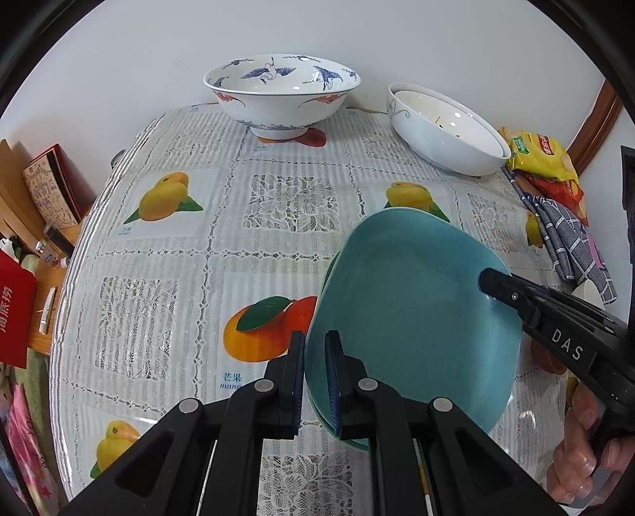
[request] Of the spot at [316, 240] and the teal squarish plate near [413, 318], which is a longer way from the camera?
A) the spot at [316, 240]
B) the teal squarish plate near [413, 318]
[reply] A)
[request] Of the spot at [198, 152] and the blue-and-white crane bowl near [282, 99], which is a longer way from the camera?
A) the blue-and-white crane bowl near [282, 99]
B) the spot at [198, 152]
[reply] B)
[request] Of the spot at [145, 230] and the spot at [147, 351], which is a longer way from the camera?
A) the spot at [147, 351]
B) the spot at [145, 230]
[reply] B)
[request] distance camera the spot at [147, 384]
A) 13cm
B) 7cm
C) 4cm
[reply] A)
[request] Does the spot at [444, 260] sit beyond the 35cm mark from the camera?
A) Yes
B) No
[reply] B)
